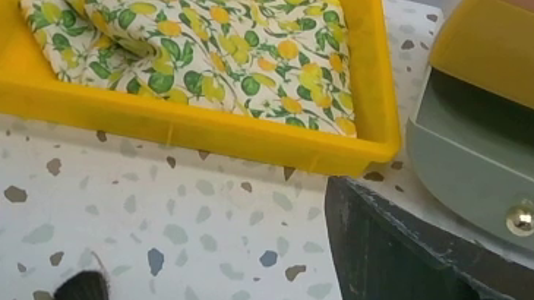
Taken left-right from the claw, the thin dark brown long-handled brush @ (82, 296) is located 0.067m left.
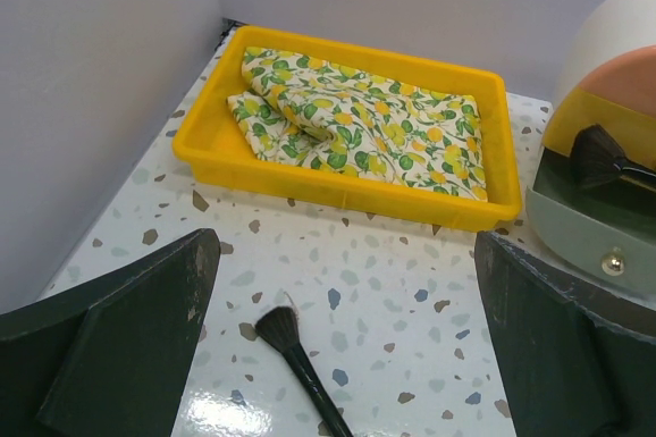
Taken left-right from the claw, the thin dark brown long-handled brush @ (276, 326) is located 0.075m left.
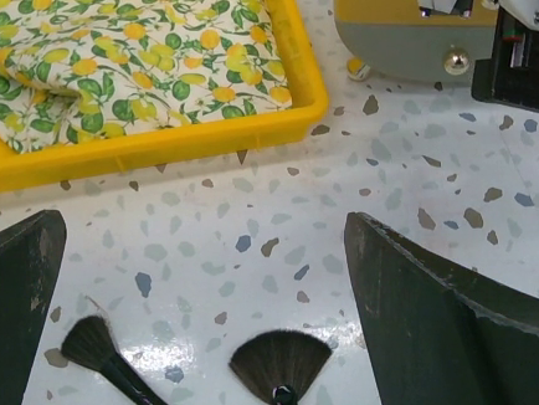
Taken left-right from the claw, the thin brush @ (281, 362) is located 0.046m right.
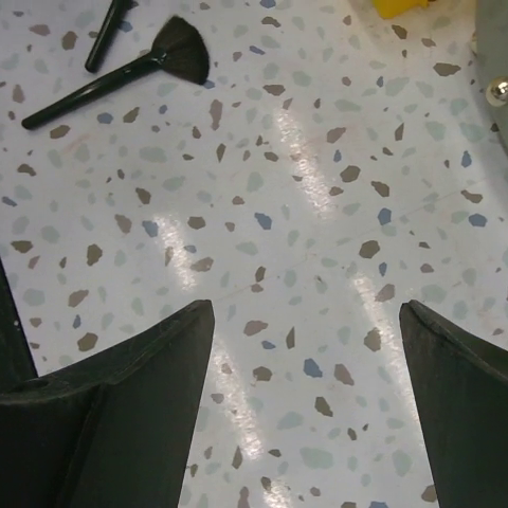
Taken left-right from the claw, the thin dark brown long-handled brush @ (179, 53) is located 0.123m left.
